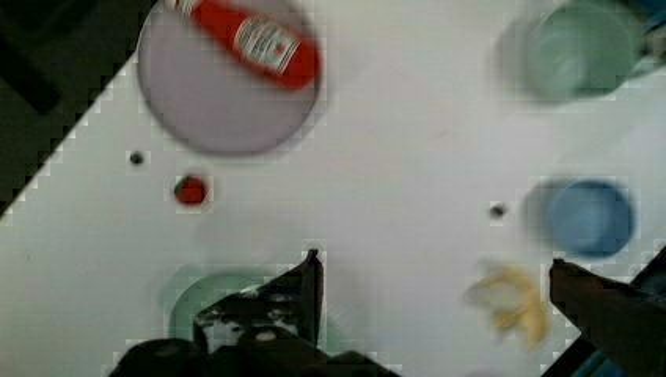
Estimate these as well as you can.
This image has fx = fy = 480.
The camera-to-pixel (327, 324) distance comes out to 0.605 m.
